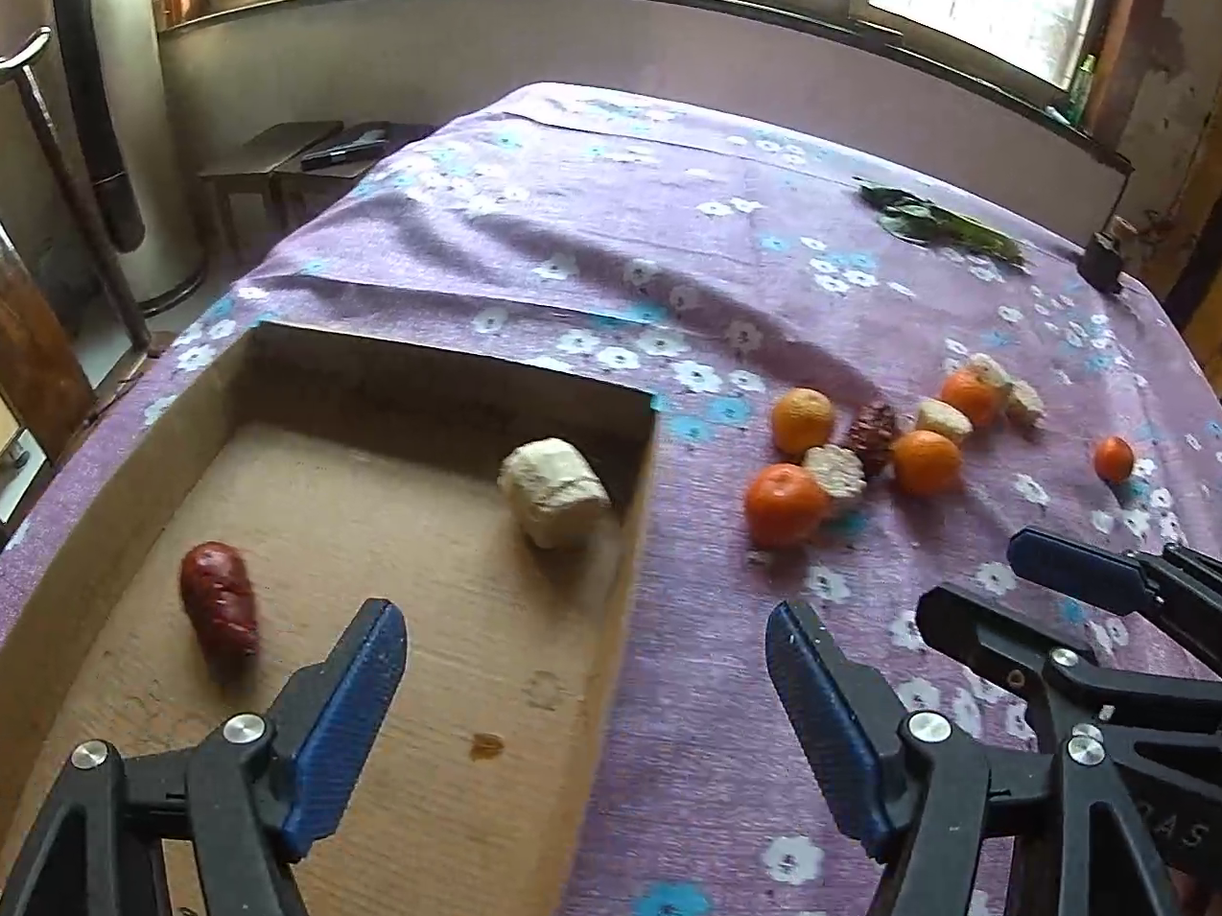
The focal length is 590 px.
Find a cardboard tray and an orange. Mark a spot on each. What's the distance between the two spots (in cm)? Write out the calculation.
Cardboard tray: at (340, 458), depth ≈ 24.8 cm
Orange: at (783, 501), depth ≈ 22.6 cm
Gap in the image plane ≈ 18.9 cm
Depth gap = 24.8 - 22.6 = 2.2 cm
Total distance = √(gap in the image plane² + depth gap²) = √(18.9² + 2.2²) = 19.0 cm
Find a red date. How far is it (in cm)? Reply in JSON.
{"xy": [213, 575], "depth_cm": 16.9}
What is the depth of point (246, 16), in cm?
111.2
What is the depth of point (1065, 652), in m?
0.096
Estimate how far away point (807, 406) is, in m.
0.261
